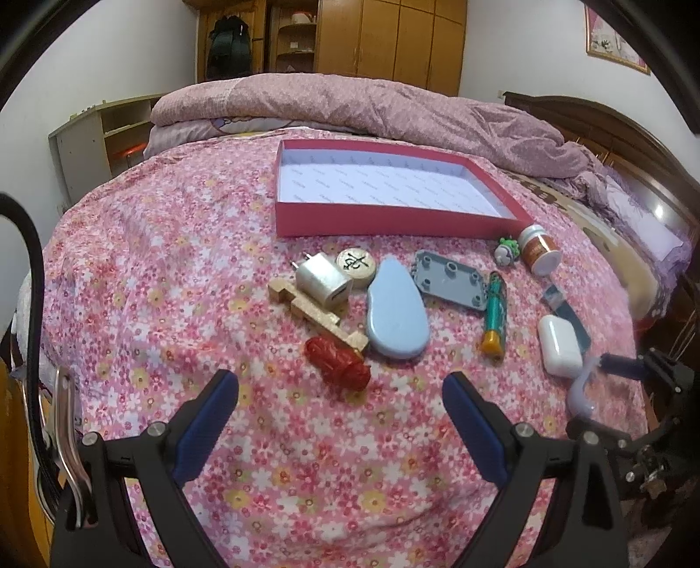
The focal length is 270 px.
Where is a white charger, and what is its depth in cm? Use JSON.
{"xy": [324, 279], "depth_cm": 16.3}
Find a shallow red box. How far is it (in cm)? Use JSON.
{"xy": [393, 223], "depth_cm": 21.9}
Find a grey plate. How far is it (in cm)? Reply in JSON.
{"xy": [451, 279], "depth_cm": 20.3}
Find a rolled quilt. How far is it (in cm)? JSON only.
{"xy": [372, 104], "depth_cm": 65.4}
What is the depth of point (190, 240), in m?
0.206
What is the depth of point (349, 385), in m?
0.137
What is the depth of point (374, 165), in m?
0.333
